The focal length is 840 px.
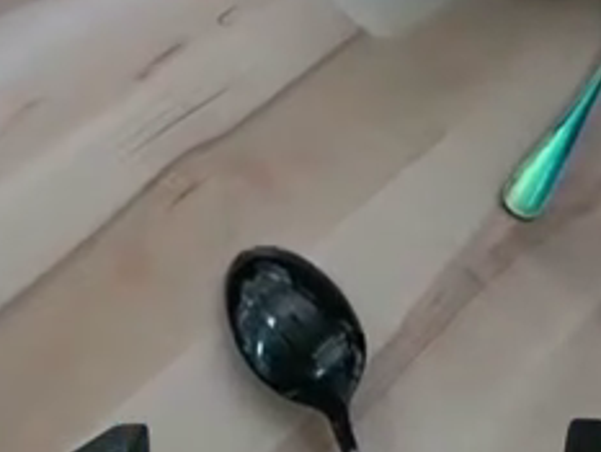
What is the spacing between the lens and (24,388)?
26.1 centimetres

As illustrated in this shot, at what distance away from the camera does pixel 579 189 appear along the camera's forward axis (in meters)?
0.341

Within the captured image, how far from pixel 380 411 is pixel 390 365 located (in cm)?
1.7

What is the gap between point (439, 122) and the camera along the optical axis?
0.341m

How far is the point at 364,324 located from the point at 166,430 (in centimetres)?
8.0

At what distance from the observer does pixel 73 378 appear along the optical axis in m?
0.266

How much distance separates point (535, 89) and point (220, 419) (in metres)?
0.194

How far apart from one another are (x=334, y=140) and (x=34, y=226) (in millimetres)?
116

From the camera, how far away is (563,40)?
37.3 cm

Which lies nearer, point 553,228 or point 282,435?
point 282,435

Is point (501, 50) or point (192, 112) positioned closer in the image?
point (192, 112)

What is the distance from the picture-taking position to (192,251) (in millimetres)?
294

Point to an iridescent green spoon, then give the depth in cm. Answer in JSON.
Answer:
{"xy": [586, 96], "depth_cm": 35.1}

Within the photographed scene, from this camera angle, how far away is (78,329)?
0.273 metres

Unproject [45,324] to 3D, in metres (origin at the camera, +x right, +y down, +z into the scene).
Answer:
(-0.084, 0.032, 0.272)

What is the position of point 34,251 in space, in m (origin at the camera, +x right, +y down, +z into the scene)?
(-0.090, 0.009, 0.282)

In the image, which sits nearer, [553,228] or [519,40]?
[553,228]

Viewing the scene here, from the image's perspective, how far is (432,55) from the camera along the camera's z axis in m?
0.354
